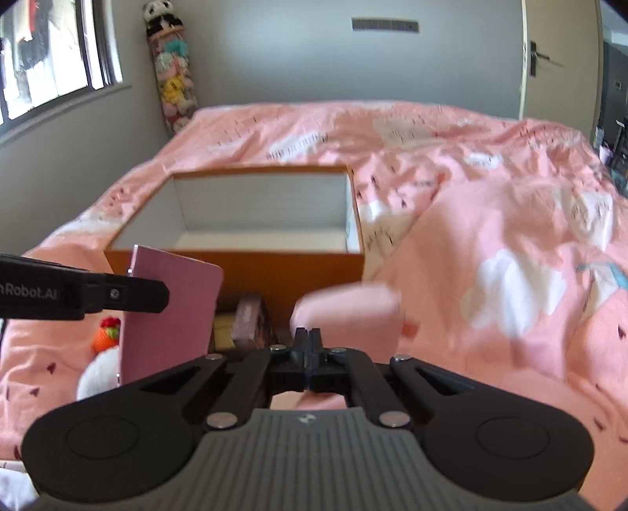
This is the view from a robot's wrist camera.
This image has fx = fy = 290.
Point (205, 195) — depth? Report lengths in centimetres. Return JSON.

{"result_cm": 46}

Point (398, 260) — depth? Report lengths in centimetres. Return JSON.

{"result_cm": 40}

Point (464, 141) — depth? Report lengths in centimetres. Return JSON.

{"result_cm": 80}

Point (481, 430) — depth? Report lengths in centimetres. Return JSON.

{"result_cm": 5}

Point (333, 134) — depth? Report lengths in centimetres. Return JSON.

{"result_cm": 69}

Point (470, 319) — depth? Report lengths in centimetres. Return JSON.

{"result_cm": 29}

